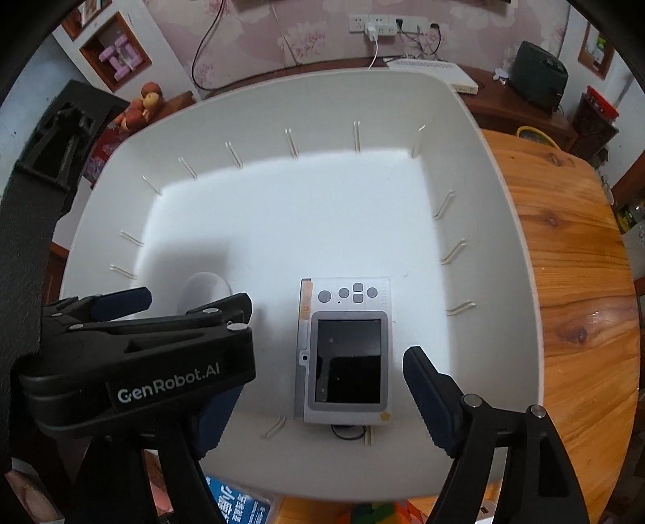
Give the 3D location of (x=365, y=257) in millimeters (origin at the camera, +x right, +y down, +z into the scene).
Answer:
(27, -18, 169)

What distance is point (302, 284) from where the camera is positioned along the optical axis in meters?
0.14

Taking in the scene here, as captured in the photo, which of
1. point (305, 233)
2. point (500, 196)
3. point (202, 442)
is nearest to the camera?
point (202, 442)

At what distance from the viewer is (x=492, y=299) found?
100 millimetres

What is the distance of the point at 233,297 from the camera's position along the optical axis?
11.4 centimetres

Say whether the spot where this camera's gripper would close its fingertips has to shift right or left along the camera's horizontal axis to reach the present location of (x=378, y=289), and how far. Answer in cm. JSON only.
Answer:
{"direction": "right", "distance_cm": 2.8}

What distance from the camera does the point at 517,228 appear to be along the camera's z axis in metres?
0.08

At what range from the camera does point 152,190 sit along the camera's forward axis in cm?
21.4

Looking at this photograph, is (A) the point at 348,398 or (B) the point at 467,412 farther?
(A) the point at 348,398

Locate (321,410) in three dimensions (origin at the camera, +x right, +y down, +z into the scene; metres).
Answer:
(-0.002, 0.066, 0.118)

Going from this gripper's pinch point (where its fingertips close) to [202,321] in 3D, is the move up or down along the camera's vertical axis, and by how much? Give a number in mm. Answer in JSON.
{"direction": "up", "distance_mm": 22}

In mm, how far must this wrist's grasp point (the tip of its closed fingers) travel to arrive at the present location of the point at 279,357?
44

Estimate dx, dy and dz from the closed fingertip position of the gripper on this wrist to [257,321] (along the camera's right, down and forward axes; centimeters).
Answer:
(-4.9, -1.0, 3.8)

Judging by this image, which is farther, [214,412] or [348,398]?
[348,398]

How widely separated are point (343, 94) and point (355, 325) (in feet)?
0.53

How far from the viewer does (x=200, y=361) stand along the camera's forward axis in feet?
0.21

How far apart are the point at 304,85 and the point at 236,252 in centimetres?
13.9

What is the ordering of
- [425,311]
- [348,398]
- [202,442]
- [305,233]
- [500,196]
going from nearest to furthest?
[202,442] < [500,196] < [348,398] < [425,311] < [305,233]

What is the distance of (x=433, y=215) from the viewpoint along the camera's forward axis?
0.17m

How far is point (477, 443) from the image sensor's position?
5.1cm

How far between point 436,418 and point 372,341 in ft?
0.20

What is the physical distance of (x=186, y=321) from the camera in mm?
82

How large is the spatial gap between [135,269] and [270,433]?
0.20 metres

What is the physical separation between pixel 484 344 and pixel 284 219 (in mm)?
161

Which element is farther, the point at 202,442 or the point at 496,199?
the point at 496,199

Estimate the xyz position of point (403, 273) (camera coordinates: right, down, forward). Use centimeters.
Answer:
(5.1, -0.8, 16.2)

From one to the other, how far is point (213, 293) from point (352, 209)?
0.389 feet
